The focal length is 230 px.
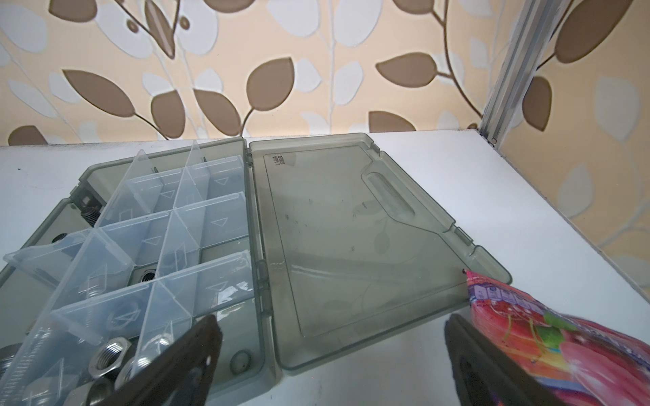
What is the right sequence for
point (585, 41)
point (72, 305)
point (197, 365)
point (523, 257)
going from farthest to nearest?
point (585, 41), point (523, 257), point (72, 305), point (197, 365)

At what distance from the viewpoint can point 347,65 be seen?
0.41 meters

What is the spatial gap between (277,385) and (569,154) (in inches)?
17.80

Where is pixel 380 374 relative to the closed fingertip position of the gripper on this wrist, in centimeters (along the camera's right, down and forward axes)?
(3.4, 6.7, 6.8)

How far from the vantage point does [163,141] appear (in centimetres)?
45.9

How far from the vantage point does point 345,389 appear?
157 mm

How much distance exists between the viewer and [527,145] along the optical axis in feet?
1.31

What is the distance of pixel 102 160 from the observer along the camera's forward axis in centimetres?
41.3

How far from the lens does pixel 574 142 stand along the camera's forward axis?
1.049ft

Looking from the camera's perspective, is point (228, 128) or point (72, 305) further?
point (228, 128)

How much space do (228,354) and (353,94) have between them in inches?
16.43

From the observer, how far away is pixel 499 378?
6.5 cm

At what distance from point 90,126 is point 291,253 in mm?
567

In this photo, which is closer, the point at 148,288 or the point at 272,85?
the point at 148,288

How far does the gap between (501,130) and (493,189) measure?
21.3cm

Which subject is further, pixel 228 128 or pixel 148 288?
pixel 228 128

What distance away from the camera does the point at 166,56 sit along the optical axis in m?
0.41

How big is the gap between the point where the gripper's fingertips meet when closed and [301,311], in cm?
11.3

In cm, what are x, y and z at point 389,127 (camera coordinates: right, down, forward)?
(11.7, -13.8, 47.4)

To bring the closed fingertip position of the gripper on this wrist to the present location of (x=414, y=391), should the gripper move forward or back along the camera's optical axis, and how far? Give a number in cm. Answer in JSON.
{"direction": "forward", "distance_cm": 5.9}

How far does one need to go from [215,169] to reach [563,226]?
40.5 centimetres

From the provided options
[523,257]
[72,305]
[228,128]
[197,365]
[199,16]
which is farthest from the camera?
[228,128]

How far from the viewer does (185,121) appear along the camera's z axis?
47.6cm

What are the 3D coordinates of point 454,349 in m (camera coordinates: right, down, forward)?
(0.046, 0.054, 0.087)

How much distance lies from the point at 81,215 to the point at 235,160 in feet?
0.56

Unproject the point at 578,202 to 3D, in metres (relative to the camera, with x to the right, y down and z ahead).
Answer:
(0.340, 0.007, 0.315)

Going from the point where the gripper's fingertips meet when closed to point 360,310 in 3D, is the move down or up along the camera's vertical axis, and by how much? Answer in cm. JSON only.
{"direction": "down", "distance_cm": 4.0}
